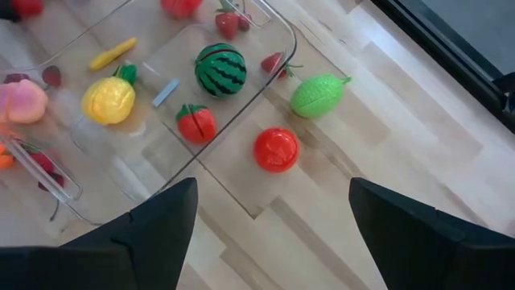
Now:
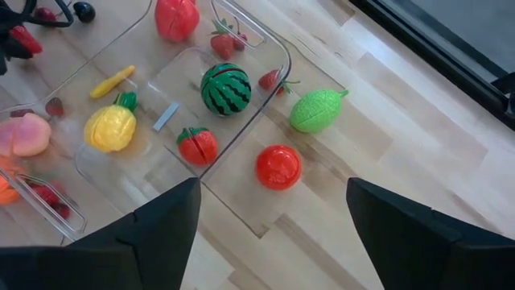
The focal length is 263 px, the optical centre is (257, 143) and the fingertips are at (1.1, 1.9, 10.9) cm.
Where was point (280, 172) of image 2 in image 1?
[278, 155]
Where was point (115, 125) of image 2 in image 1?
[114, 97]
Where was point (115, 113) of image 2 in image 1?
[114, 84]
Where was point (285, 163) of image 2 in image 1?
[283, 146]
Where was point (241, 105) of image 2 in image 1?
[235, 88]
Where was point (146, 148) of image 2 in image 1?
[144, 123]
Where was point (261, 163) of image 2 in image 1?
[259, 145]
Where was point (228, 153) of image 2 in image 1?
[226, 133]
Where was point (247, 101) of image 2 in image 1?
[241, 83]
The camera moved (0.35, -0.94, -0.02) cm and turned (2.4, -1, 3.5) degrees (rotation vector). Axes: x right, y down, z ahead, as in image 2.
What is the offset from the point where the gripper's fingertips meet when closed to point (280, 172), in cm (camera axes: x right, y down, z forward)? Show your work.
Match in image 1: (278, 155)
Lens distortion: small
With the camera's turn undone = (278, 155) rotated by (-2.4, 1, -3.5) degrees = (284, 165)
Parallax in y = 165 - 172 = -7 px, too small to triangulate
Depth ≈ 29.6 cm
Right of the camera = (x - centre x) * depth / focal length = (280 - 257) * 29.6 / 263 = 2.6 cm
Down from the camera = (y - centre y) * depth / focal length = (172 - 143) * 29.6 / 263 = 3.3 cm
From the fingertips = (right, down, depth) - fingertips = (2.6, 3.3, 29.6) - (1.1, 1.9, 10.9) = (1.5, 1.4, 18.7) cm
Would the fingertips close on that exact spot? no
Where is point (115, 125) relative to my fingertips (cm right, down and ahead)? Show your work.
Match in image 1: (114, 97)
Lens distortion: small
With the camera's turn undone = (114, 97) rotated by (-2.4, 1, -3.5) degrees = (119, 117)
Parallax in y = 117 - 125 = -8 px, too small to triangulate
Depth ≈ 29.1 cm
Right of the camera = (x - centre x) * depth / focal length = (115 - 257) * 29.1 / 263 = -15.7 cm
Down from the camera = (y - centre y) * depth / focal length = (125 - 143) * 29.1 / 263 = -2.0 cm
From the fingertips = (right, down, depth) - fingertips = (-15.7, -2.0, 29.1) - (1.1, 1.9, 10.9) = (-16.8, -3.9, 18.2) cm
Would the fingertips close on that exact spot? no
